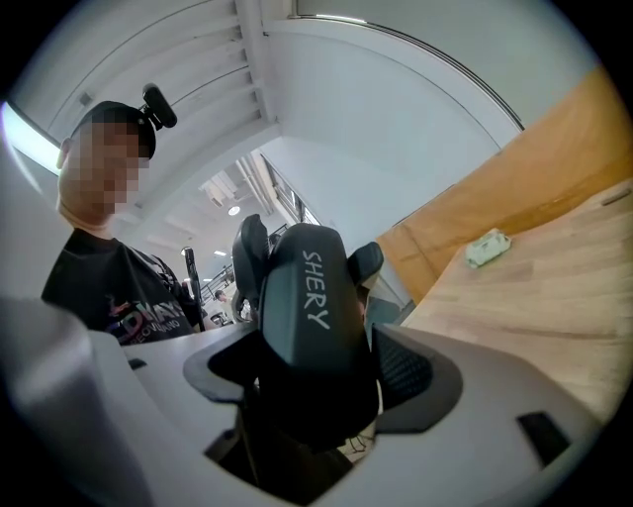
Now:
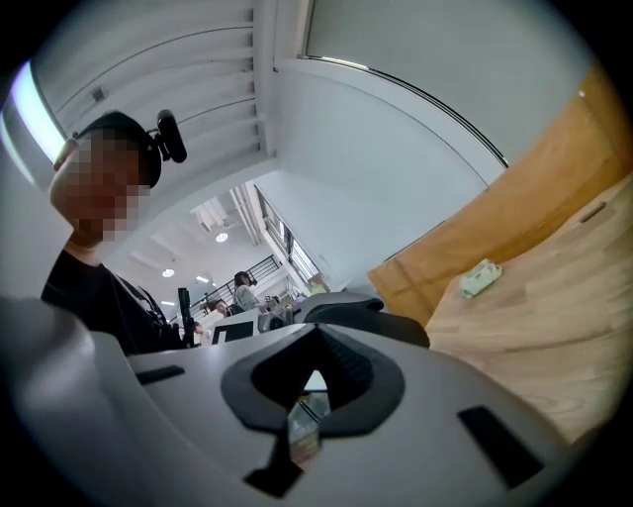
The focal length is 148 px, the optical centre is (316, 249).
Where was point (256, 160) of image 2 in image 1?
[258, 129]
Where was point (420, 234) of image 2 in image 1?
[429, 198]
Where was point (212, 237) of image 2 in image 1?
[224, 211]
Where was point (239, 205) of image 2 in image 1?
[248, 176]
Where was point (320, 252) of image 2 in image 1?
[331, 217]
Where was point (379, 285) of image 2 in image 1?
[387, 251]
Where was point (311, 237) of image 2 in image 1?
[320, 202]
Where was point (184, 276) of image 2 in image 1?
[202, 252]
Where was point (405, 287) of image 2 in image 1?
[413, 254]
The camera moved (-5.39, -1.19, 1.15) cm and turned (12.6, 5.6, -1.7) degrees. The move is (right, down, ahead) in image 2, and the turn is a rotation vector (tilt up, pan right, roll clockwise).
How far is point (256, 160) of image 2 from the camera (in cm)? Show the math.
Match in image 1: (258, 129)
Lens distortion: too large to triangulate
Depth by eye: about 151.1 cm
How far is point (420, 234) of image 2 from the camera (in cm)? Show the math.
Match in image 1: (429, 198)
Lens distortion: too large to triangulate
Depth by eye: about 73.7 cm
